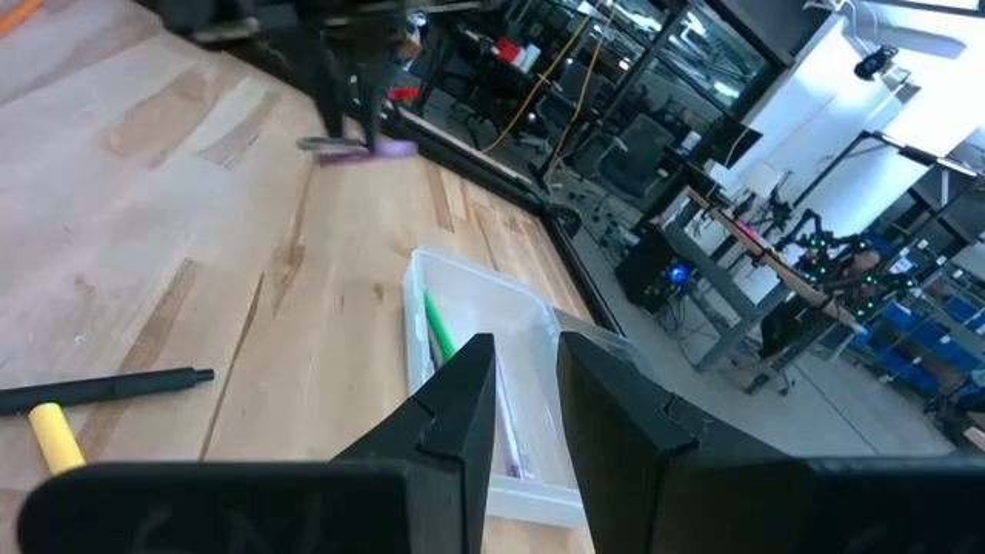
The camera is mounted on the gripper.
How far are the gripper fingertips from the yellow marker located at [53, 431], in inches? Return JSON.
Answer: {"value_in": 7.6}
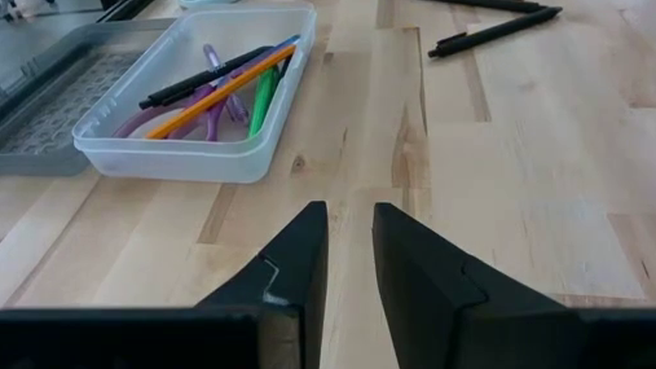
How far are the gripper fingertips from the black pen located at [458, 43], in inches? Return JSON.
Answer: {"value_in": 11.6}
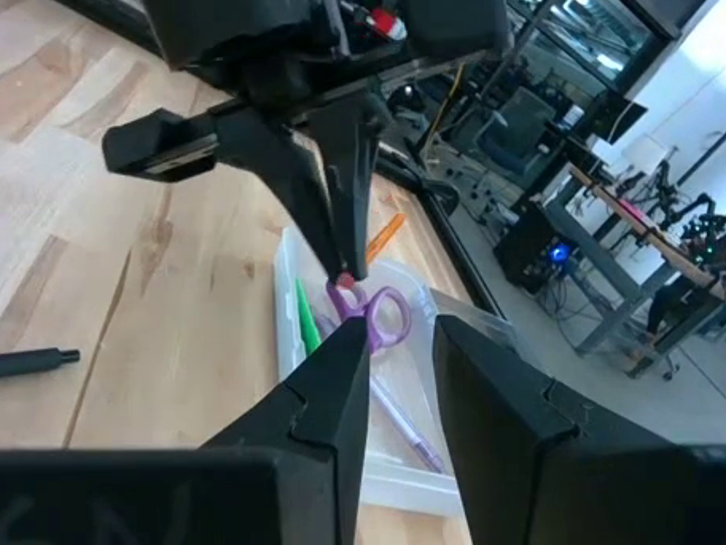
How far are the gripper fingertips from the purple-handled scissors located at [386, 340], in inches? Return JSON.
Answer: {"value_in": 11.1}
